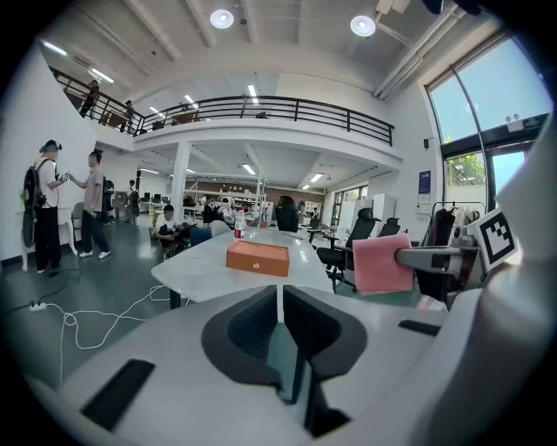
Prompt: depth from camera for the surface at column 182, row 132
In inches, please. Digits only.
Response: 98.7

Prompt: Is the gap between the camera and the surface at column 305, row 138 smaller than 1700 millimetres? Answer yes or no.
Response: no

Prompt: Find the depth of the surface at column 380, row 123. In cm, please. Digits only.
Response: 242.9

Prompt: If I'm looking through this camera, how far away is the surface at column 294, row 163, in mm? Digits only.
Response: 4092

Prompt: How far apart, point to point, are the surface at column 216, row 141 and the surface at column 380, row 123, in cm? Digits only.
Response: 421.0

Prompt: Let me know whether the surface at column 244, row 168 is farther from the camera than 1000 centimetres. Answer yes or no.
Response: no

